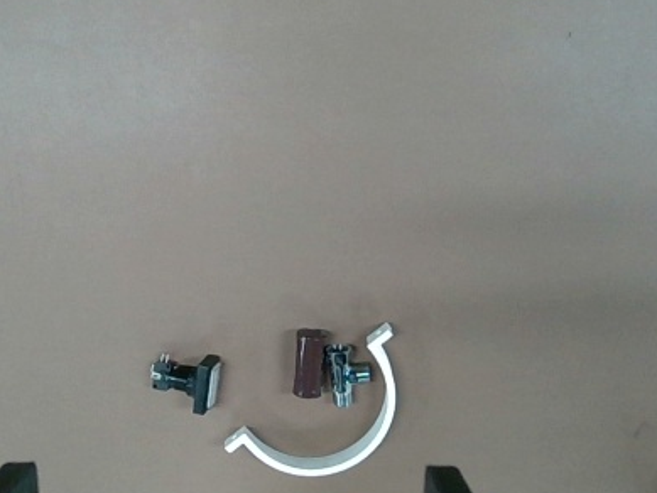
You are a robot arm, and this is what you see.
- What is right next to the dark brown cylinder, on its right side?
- A shiny metal fitting
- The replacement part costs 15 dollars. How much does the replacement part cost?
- 15 dollars
- Distance of the surface at column 139, row 108 from the lens? I need it in m.
- The camera is 0.587 meters from the surface at column 139, row 108.
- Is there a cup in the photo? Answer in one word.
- No
- I'd like the distance from the camera to the white curved plastic clip at column 342, row 461. I need it in m.
- That's 0.635 meters.
- distance the white curved plastic clip at column 342, row 461 and the surface at column 144, row 196
I need it in m.
- Just about 0.317 meters.
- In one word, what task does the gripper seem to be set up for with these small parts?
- Picking
